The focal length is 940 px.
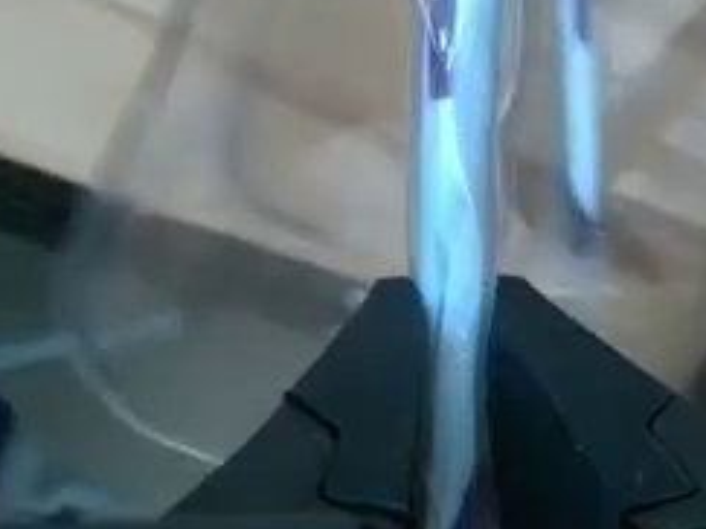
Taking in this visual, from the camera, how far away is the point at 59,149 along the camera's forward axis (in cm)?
26.2

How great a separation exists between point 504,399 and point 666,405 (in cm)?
1.8

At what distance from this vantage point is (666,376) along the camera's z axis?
28.4 centimetres

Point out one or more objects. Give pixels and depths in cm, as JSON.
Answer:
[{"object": "stick", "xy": [454, 309], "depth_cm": 9.6}]

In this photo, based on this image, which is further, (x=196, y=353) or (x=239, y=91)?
(x=196, y=353)

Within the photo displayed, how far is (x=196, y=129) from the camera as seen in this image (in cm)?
26.0

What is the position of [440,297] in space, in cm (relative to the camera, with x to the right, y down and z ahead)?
(0.9, 0.3, 9.9)

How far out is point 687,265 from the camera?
272mm

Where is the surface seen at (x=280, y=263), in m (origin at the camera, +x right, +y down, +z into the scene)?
(-0.020, -0.001, 0.272)

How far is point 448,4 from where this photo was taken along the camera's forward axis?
105 mm

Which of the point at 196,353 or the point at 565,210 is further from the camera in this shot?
the point at 196,353

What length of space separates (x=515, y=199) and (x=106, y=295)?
121 mm

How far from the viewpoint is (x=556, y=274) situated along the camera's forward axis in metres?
0.275

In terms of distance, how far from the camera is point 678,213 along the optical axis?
266 mm

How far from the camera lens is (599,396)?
76 millimetres

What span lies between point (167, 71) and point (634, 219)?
0.448 feet

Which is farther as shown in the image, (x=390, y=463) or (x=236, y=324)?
(x=236, y=324)

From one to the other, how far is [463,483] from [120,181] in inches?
7.77
